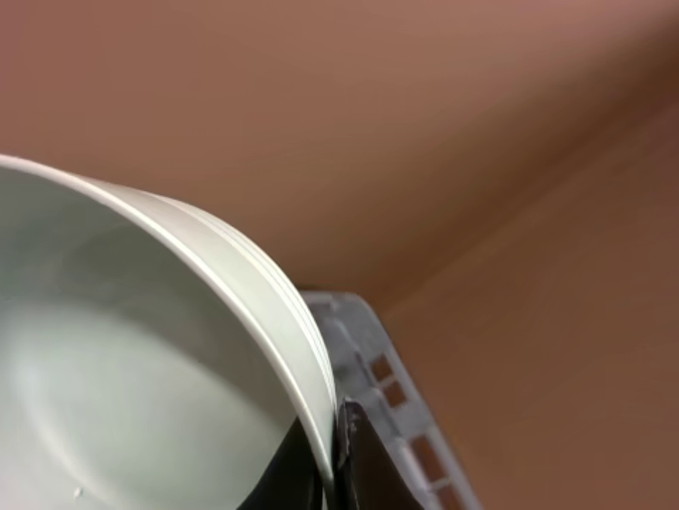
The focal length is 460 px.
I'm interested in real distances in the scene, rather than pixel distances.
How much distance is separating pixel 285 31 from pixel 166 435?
0.663 feet

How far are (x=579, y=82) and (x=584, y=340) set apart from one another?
0.330 m

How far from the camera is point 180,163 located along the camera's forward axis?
0.284 metres

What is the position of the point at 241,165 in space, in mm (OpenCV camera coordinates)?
(-67, -61, 311)

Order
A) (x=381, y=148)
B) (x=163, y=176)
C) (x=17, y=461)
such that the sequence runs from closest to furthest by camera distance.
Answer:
(x=17, y=461) < (x=163, y=176) < (x=381, y=148)

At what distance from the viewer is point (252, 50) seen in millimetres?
238

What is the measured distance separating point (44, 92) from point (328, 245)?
0.305 metres

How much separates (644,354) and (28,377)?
64.2cm

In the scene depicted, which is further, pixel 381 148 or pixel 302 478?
pixel 381 148

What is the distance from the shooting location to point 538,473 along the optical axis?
61.5cm

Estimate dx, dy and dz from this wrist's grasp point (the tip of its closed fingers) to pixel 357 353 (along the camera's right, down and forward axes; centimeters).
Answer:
(2.3, 8.2, 45.3)

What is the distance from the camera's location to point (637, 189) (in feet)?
1.908

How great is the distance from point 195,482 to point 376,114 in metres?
0.271

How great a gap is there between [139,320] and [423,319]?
0.637 meters

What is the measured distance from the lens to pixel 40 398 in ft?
0.395

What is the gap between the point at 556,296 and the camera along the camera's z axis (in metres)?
0.623

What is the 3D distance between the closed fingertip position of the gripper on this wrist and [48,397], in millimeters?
81

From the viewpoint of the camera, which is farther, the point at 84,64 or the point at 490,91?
the point at 490,91

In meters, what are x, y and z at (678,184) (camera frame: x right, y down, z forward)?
(0.410, -0.085, 0.559)

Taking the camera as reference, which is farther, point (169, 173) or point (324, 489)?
point (169, 173)

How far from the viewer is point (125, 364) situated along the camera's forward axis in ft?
0.407

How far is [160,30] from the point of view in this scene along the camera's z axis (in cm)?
20.7

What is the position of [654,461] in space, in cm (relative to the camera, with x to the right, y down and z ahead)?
(37.3, 24.4, 54.7)

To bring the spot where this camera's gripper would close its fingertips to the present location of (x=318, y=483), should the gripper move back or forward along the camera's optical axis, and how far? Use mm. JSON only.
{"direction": "back", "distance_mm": 27}

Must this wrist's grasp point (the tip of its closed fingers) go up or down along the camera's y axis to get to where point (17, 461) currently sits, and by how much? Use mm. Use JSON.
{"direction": "down", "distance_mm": 19}

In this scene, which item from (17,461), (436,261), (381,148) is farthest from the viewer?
(436,261)

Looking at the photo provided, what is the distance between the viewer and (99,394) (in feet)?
0.410
